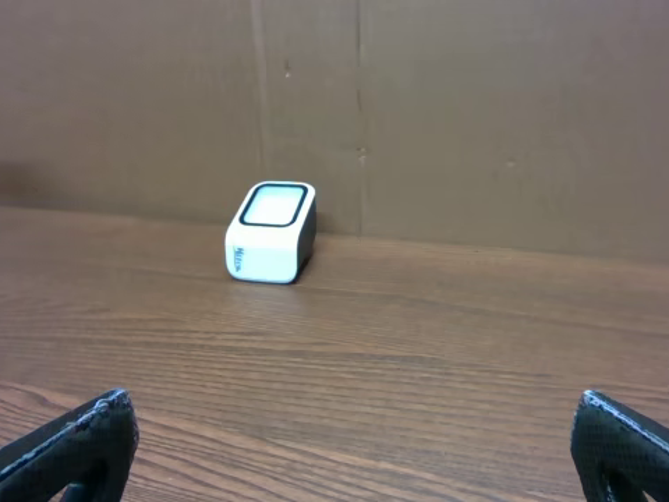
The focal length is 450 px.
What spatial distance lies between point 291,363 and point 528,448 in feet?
0.665

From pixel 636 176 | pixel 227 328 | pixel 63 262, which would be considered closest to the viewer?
pixel 227 328

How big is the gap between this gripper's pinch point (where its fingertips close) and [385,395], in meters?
0.284

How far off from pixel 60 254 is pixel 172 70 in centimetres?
30.7

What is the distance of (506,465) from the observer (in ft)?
0.979

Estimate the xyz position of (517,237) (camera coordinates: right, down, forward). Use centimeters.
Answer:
(24.6, -1.8, 59.5)

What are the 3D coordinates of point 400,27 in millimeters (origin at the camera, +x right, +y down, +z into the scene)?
(80, -270, 539)

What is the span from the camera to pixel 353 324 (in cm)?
45.8

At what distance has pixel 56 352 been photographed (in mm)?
437

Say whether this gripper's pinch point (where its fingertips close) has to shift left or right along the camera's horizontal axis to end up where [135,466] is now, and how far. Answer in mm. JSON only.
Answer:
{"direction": "left", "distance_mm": 139}

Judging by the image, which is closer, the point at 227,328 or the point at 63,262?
the point at 227,328

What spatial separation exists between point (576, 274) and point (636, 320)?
101 millimetres

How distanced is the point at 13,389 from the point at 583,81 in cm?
64.6

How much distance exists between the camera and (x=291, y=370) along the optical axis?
0.397 metres

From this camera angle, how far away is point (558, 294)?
492 millimetres

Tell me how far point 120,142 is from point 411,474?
26.85 inches

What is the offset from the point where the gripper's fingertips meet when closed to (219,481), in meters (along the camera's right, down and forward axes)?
(-0.079, 0.118, 0.205)

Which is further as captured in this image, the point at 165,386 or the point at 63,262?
the point at 63,262

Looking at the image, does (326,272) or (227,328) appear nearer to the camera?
(227,328)

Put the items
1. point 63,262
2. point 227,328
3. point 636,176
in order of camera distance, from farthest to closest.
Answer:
point 63,262, point 636,176, point 227,328

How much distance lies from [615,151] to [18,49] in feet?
2.939

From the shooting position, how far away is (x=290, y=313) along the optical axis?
0.483 meters

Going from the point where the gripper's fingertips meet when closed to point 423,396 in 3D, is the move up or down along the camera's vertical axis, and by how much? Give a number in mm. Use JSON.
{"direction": "down", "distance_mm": 83}

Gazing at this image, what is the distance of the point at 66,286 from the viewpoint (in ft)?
1.830

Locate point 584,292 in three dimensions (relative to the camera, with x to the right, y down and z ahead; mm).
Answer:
(281, 46, 495)

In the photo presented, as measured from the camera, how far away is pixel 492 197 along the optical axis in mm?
585

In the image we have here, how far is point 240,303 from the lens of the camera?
1.658ft
